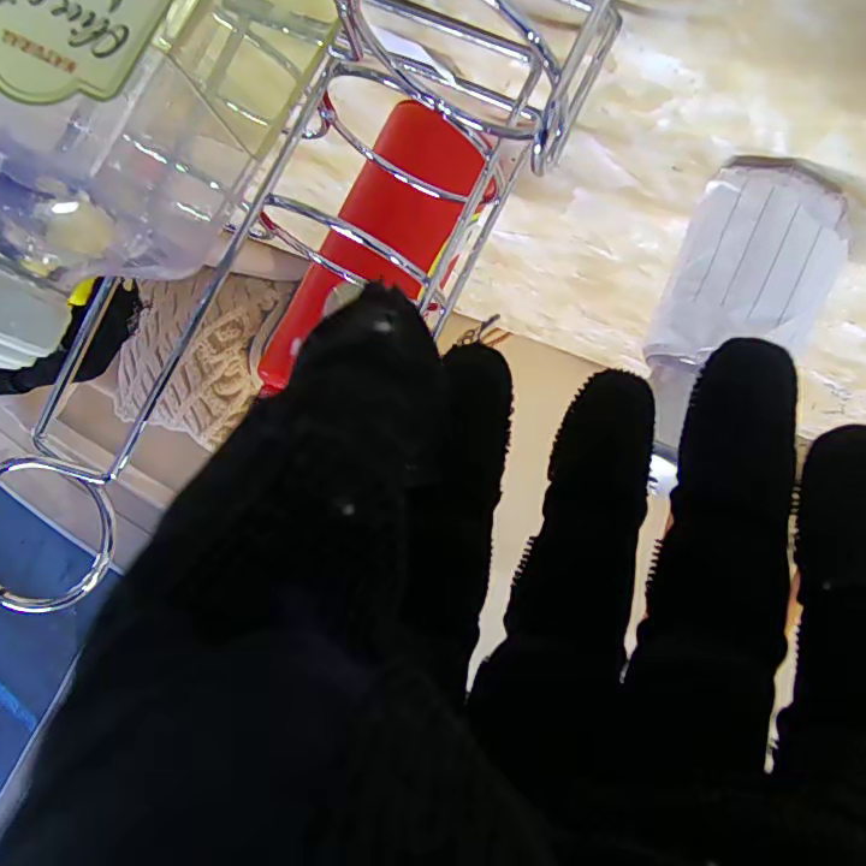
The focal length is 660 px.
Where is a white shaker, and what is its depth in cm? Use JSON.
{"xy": [754, 272], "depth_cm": 17.2}
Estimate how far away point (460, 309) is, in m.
0.50
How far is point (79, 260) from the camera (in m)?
0.13
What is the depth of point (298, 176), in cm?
38.1
